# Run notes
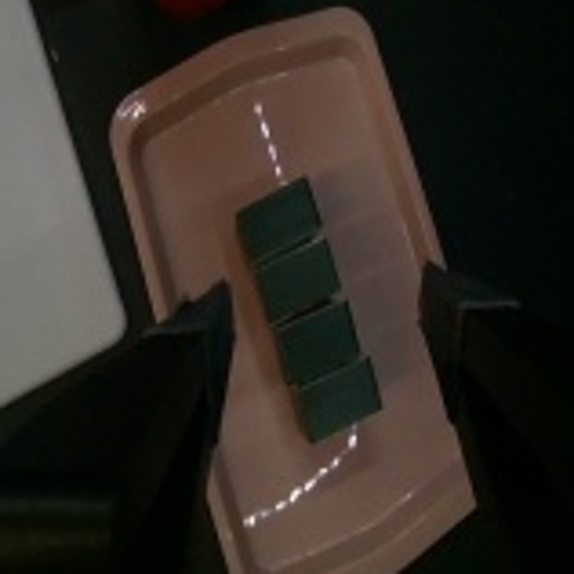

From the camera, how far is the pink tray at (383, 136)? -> 32.7cm
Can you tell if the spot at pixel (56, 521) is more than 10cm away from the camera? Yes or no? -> no
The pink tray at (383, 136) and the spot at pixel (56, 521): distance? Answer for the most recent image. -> 28.3cm
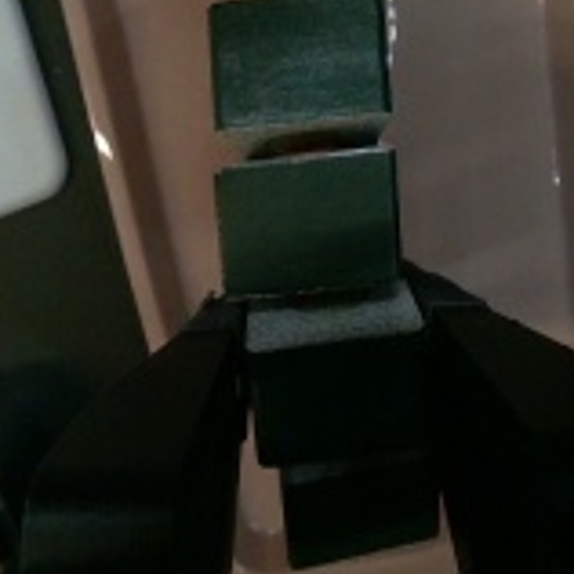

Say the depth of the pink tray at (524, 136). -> 18.1cm
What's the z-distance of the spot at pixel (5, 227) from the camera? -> 19.6cm
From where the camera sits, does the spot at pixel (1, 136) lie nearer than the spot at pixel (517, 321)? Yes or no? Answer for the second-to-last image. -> no
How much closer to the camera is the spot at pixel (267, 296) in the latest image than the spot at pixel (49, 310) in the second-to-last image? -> 18.4cm
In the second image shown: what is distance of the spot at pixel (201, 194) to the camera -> 19.0cm
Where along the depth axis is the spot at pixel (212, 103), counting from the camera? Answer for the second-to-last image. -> 31.8cm
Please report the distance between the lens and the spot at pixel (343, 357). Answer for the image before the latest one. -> 27.9cm
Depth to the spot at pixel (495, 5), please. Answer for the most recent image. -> 17.2cm
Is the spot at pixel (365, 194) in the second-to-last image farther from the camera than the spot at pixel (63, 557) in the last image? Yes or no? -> yes
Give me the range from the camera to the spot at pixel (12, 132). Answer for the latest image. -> 18.7cm
